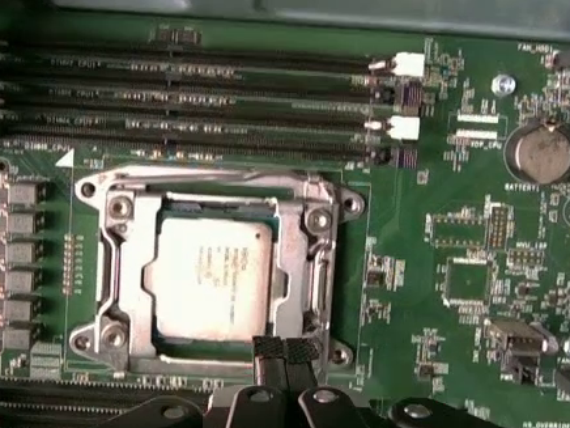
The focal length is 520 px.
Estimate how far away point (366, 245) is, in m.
0.188
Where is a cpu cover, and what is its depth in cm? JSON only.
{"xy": [320, 251], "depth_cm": 18.2}
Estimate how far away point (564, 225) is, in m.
0.188
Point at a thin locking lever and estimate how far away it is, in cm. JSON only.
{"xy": [205, 174], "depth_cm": 18.4}
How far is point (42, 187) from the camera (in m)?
0.183
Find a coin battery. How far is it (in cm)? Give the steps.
Pixel: (543, 152)
Edges: (539, 121), (539, 185)
Apparent size = 185 - 121 = 64 px
Actual size ≈ 2.3 cm
Distance = focal length × actual size / apparent size = 520 × 2.3 / 64 = 18.7 cm
